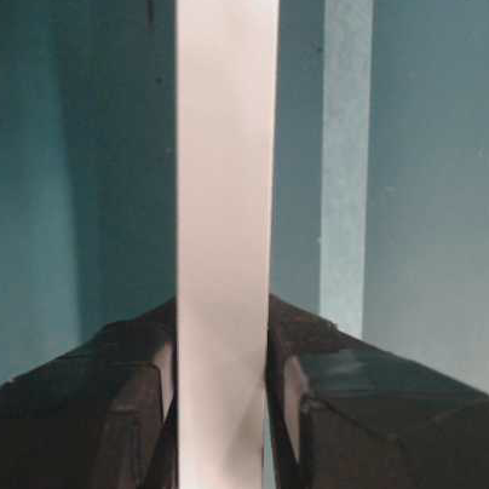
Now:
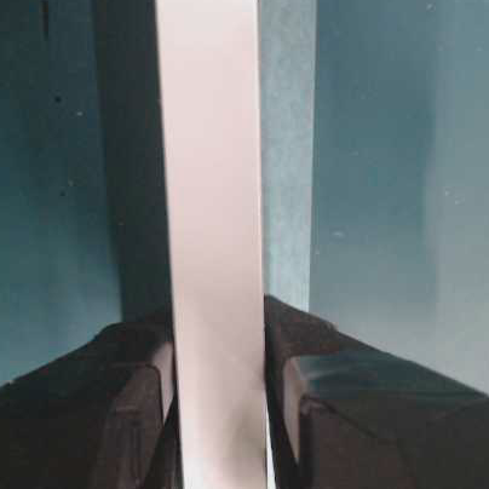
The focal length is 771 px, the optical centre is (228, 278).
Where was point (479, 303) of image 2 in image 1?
out of view
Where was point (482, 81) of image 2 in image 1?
out of view
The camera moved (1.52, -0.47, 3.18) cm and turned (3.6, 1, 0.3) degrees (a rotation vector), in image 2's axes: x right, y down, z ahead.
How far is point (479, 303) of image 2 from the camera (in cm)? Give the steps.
Same point in image 1: out of view, so can't triangulate
Estimated depth ≈ 15.7 cm
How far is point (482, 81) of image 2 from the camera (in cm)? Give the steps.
Same point in image 1: out of view, so can't triangulate
Estimated depth ≈ 14.5 cm
